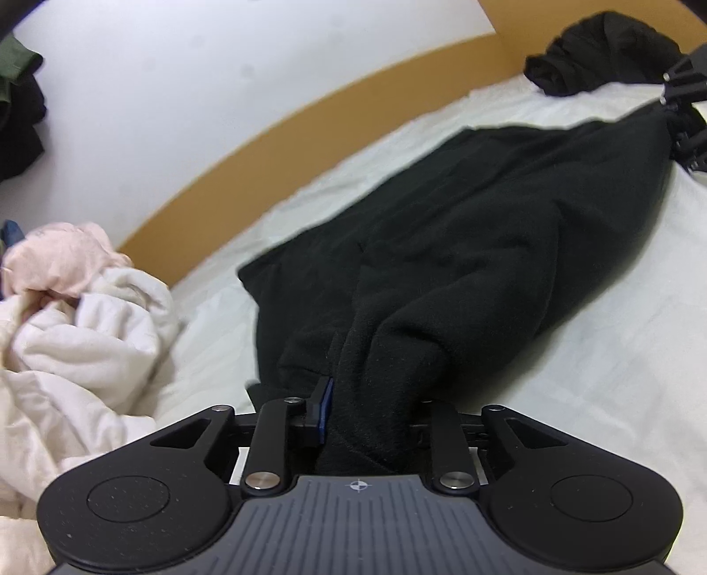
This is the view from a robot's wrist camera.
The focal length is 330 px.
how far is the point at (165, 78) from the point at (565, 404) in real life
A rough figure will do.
Straight line: 1199 mm.
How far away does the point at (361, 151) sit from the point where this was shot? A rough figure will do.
It's roughly 985 mm from the lens.
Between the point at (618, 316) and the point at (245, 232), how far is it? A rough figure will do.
The distance is about 954 mm.
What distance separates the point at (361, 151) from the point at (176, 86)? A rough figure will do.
Close to 656 mm.
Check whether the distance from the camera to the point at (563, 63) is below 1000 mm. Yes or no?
yes
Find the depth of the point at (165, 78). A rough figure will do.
About 733 mm from the camera.
